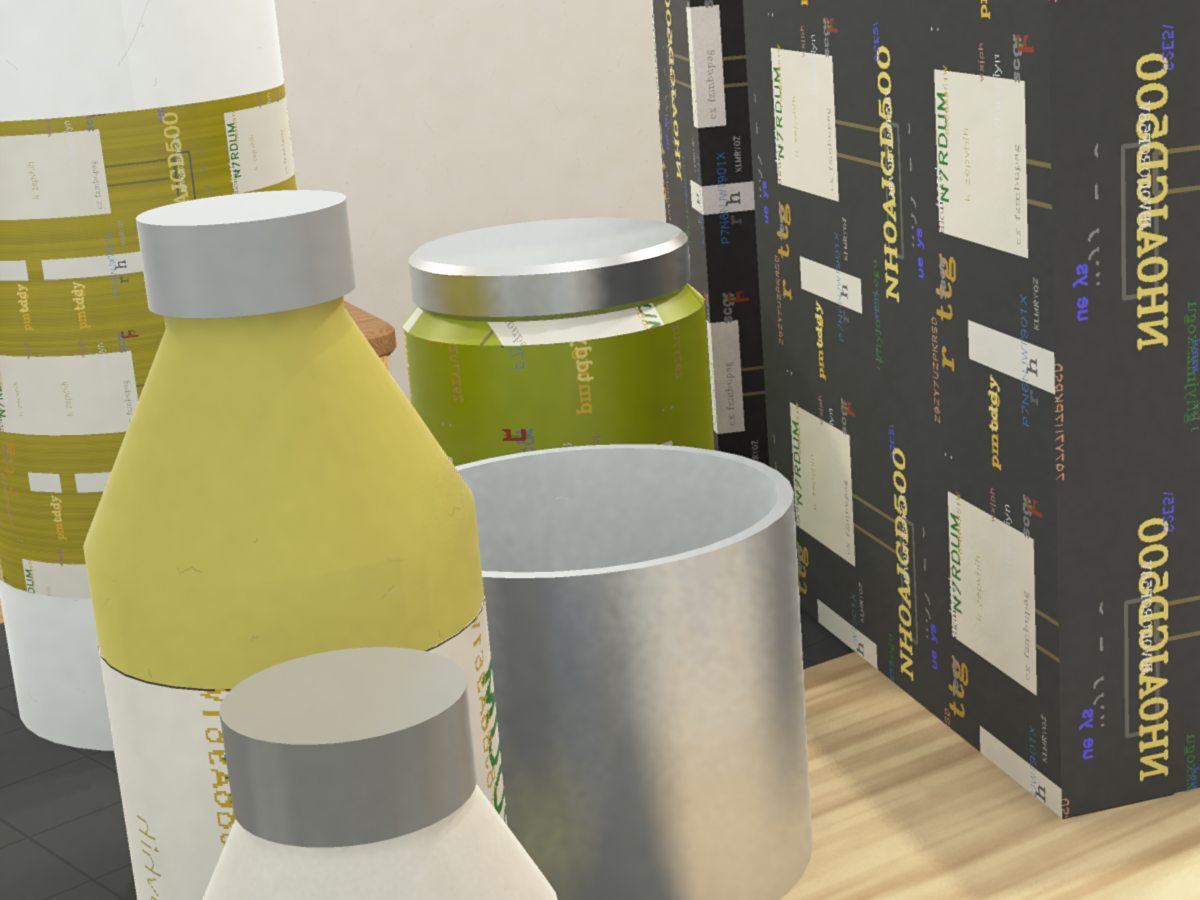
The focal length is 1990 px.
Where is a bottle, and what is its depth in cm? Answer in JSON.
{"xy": [264, 514], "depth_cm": 27.3}
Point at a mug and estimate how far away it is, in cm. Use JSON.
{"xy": [647, 669], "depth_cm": 36.3}
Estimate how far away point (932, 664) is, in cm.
46.7
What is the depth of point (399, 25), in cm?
302.7
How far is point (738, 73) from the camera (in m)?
0.609
